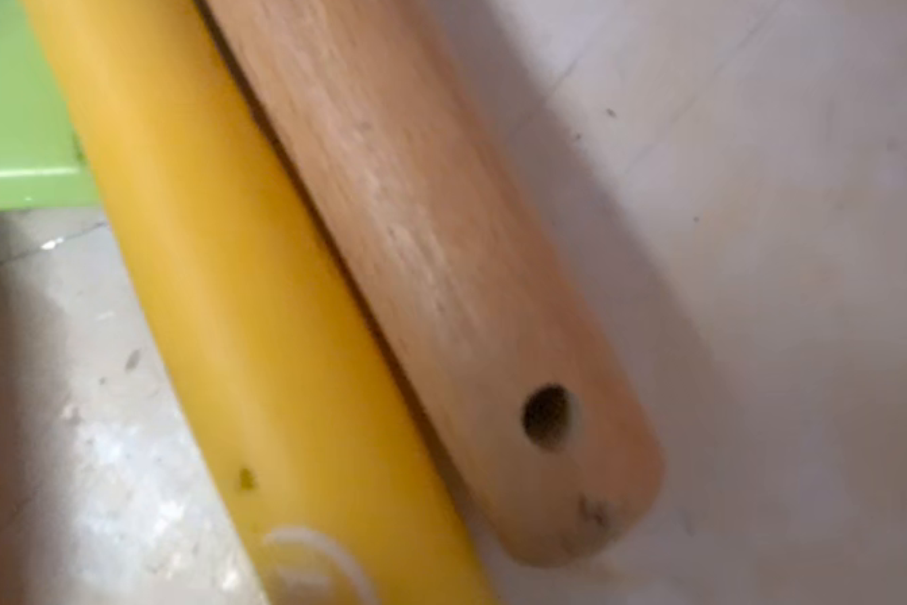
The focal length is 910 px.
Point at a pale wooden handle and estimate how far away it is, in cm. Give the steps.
Position in the image: (487, 324)
Opposite edges: (344, 261), (510, 173)
Apparent span = sqrt((510 - 344)**2 + (261 - 173)**2) = 188 px
Actual span ~ 2.1 cm
Distance from the camera = focal length * actual span / apparent span = 910 * 2.1 / 188 = 10.2 cm
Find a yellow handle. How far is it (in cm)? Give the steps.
Position in the image: (298, 413)
Opposite edges: (170, 376), (351, 294)
Apparent span = sqrt((351 - 170)**2 + (376 - 294)**2) = 199 px
Actual span ~ 2.2 cm
Distance from the camera = focal length * actual span / apparent span = 910 * 2.2 / 199 = 10.1 cm
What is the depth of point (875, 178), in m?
0.120
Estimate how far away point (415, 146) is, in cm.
10.1
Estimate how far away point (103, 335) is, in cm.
12.6
